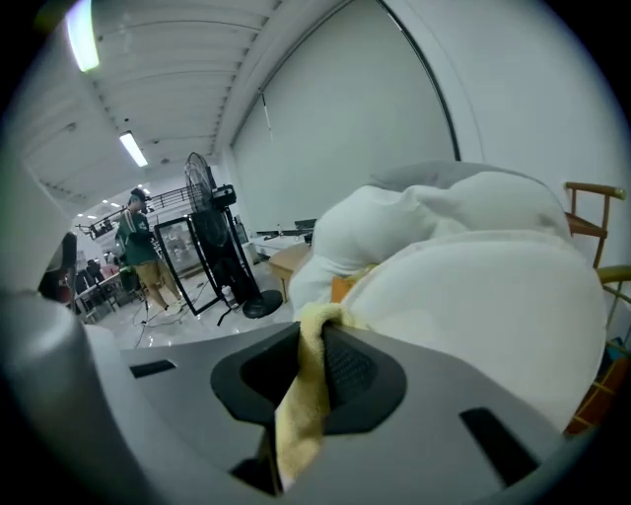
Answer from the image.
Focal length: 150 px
- the spot at (241, 146) depth from viewpoint: 8.0 feet
- the spot at (313, 219) compared to the spot at (269, 217), nearer: the spot at (313, 219)
- the spot at (206, 240) depth (from camera): 4.5 feet
- the spot at (201, 293) camera distance: 5.8 feet
- distance the spot at (298, 203) to the spot at (206, 240): 3.8 feet
